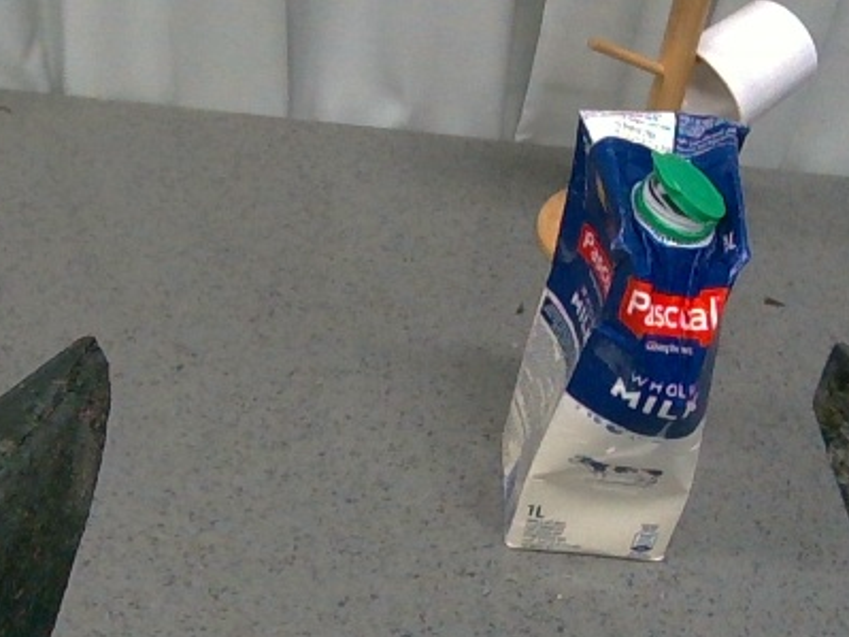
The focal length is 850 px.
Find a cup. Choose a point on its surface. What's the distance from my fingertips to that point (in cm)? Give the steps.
Where the fingertips would meet: pixel (464, 370), depth: about 10.2 cm
Cup: pixel (754, 54), depth: about 51.5 cm
Ahead = object depth - fingertip depth = 51.5 - 10.2 = 41.3 cm
Right of the fingertips: about 21.9 cm
Down from the fingertips: about -11.7 cm
Total distance = sqrt(ahead^2 + right^2 + down^2) = sqrt(41.3^2 + 21.9^2 + (-11.7)^2) = 48.2 cm
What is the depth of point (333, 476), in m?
0.427
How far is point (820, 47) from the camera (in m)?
0.656
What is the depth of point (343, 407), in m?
0.466
